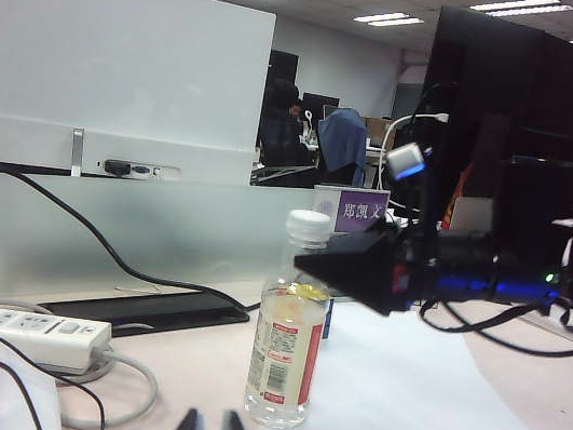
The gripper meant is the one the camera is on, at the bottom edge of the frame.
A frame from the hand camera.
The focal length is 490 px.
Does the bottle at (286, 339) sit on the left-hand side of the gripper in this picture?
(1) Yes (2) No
(2) No
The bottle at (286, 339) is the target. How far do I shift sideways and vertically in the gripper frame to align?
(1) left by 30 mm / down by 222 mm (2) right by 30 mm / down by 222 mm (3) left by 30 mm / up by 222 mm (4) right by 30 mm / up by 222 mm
(2) right by 30 mm / down by 222 mm
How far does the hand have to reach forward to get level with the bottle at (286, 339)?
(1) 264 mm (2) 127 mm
(1) 264 mm
